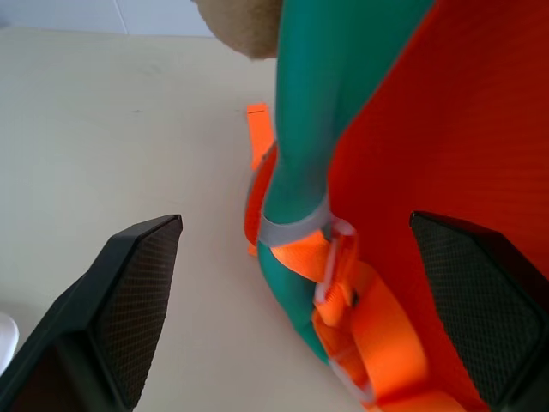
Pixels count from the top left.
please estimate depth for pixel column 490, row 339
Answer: 6.7 cm.
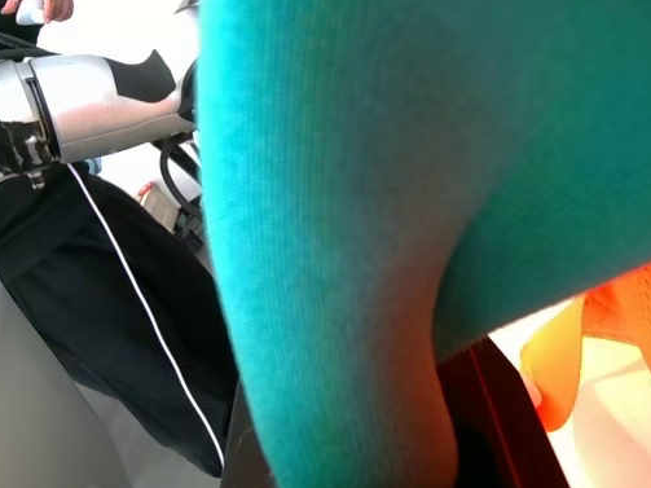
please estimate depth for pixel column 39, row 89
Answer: 29.5 cm.
